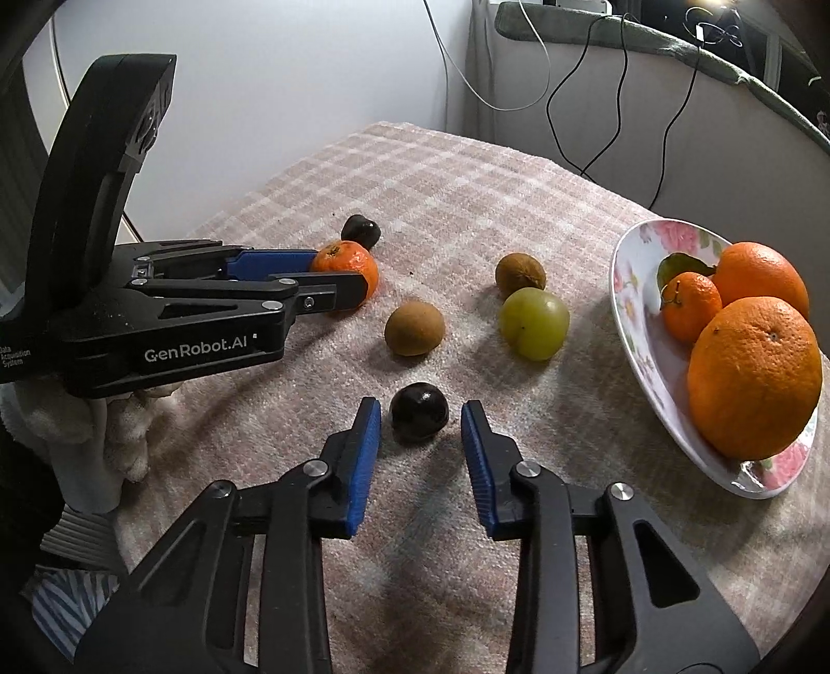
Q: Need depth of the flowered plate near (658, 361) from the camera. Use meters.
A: About 0.126 m
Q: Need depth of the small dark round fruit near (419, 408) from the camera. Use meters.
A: About 0.117 m
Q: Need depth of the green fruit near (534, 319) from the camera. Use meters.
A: About 0.132 m
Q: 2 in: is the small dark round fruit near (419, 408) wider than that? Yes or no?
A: No
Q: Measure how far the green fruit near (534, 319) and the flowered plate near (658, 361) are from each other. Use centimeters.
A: About 7.3 cm
